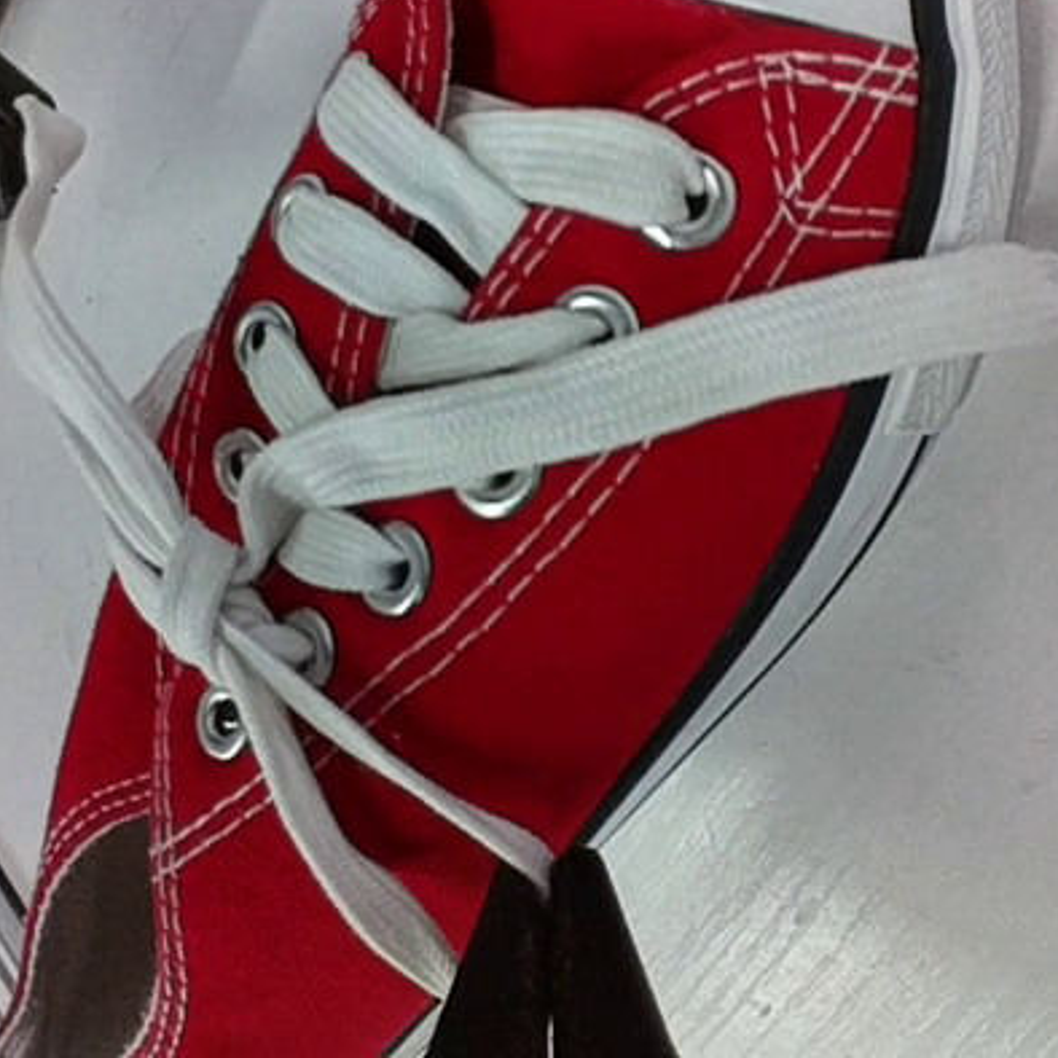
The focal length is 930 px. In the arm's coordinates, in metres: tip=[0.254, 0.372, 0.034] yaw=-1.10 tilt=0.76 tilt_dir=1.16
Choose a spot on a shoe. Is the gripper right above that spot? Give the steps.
Shoe: at (618, 294)
Going straight down, the gripper lands at: (702, 790)
Offset right in the picture ≈ 0.009 m (as if seen from straight overhead; perspective puts the point's pixel left of the landing spot)
Offset up in the picture ≈ 0.063 m
Picture right, in the arm's axes = (cos(yaw), sin(yaw)) = (cos(-1.10), sin(-1.10)) = (0.454, -0.891)
Picture up, in the arm's axes = (-sin(yaw), cos(yaw)) = (0.891, 0.454)
Move = offset right × picture right + offset up × picture up = 0.009 × (0.454, -0.891) + 0.063 × (0.891, 0.454) = (0.060, 0.021) m
Goal = tip + move = (0.254, 0.372) + (0.060, 0.021) = (0.314, 0.393) m
Length of the move = √(0.060² + 0.021²) = 0.064 m
Lined up (within 0.02 m)? 0.064 ≥ 0.02, so no
